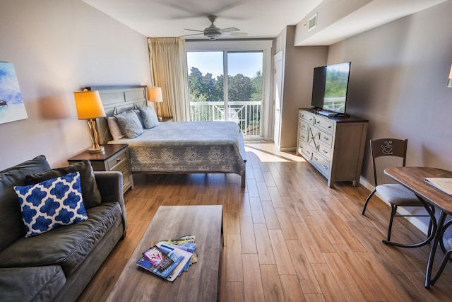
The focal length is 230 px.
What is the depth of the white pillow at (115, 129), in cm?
340.6
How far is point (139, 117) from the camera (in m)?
4.301
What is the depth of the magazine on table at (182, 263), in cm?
140.4
